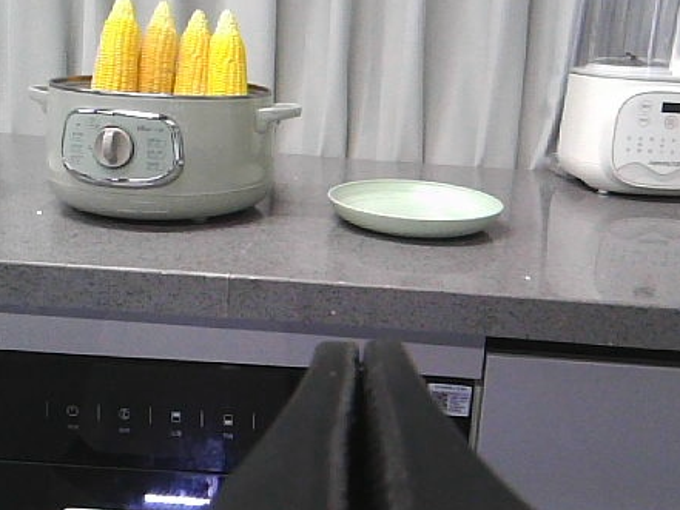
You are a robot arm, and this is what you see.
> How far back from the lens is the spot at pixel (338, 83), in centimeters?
123.3
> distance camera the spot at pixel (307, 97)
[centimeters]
126.7
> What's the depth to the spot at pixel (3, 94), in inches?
50.9
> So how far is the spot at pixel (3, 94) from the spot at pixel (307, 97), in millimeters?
503
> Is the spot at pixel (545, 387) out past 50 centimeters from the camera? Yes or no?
yes
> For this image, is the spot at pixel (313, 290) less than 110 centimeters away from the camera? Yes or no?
yes
